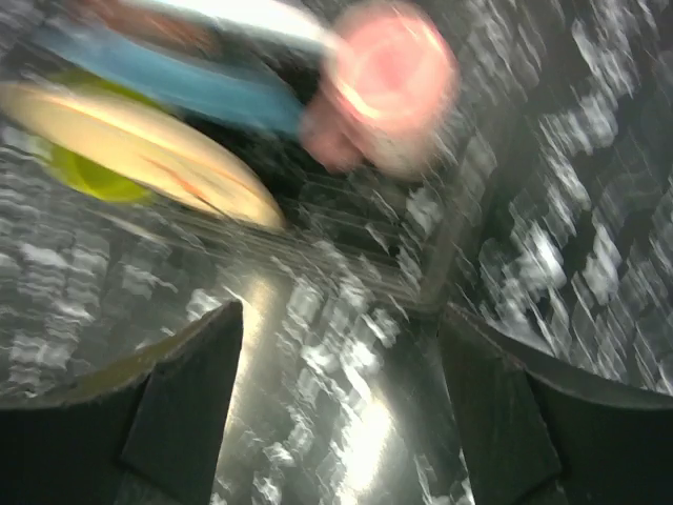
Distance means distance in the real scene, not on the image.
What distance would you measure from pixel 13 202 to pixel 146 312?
21.6cm

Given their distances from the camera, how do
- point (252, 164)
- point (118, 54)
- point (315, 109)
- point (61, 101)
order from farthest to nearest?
point (252, 164) → point (315, 109) → point (118, 54) → point (61, 101)

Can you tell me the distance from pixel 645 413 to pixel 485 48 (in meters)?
0.45

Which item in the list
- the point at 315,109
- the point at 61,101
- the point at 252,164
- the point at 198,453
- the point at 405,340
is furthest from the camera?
the point at 252,164

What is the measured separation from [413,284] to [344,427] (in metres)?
0.16

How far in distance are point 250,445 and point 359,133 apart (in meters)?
0.32

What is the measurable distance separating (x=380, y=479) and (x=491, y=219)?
0.28m

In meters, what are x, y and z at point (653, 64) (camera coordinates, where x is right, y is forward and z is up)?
(0.305, 0.397, 0.187)

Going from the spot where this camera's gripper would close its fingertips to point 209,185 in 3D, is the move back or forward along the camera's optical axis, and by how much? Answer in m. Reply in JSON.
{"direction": "forward", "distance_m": 0.153}

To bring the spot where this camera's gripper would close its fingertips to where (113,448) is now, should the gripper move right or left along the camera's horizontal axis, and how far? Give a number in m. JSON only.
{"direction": "left", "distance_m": 0.035}

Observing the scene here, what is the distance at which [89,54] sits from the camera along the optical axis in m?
0.26

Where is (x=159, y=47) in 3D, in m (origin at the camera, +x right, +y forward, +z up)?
(-0.123, 0.276, 0.141)

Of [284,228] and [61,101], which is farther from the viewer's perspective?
[284,228]

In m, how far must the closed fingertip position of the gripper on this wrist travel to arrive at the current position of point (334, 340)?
0.27

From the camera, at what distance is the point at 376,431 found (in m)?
0.40

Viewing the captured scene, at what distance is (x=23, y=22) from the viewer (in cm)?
49.7

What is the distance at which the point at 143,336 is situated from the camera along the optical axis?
441 millimetres

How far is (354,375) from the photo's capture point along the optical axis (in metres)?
0.41

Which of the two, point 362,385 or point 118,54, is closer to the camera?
point 118,54

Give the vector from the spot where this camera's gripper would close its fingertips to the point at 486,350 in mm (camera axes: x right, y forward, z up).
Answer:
(36, -52, -3)

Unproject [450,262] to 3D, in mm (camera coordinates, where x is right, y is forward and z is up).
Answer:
(108, 406, -5)

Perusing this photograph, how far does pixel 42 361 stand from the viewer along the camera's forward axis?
1.491ft

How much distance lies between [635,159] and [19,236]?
0.66 metres

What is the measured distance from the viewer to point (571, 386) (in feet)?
0.24

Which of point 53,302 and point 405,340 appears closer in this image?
point 405,340

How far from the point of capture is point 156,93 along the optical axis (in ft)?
0.84

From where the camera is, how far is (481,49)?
0.42m
